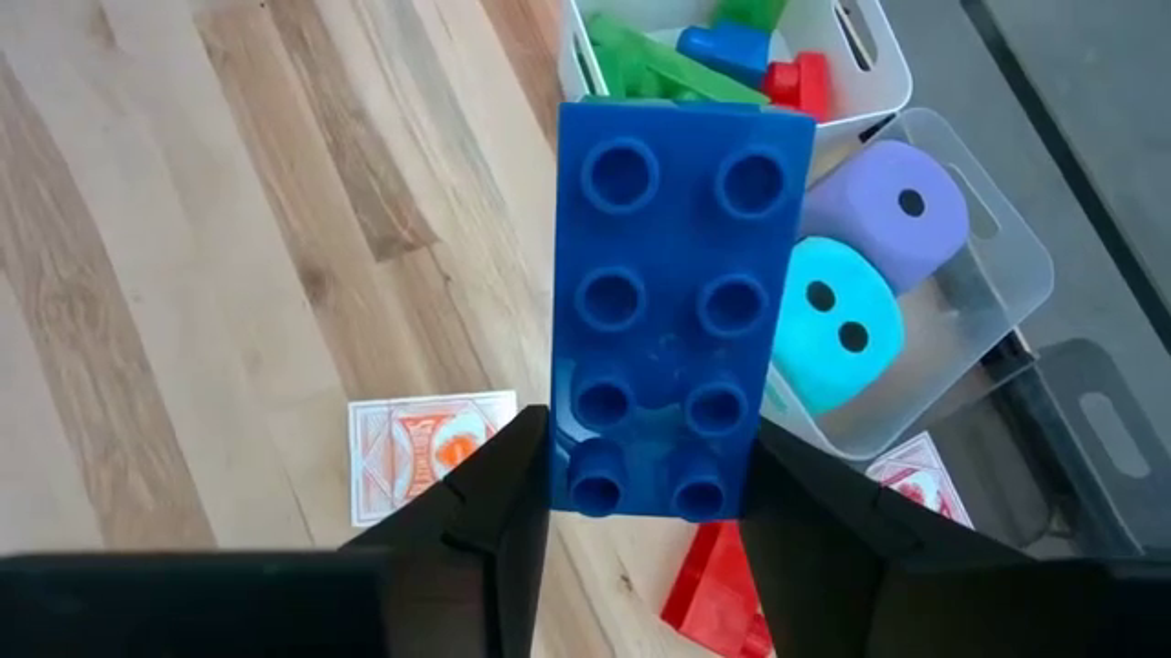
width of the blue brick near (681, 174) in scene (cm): 3
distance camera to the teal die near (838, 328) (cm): 31
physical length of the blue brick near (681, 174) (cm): 6
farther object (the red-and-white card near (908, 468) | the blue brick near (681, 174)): red-and-white card
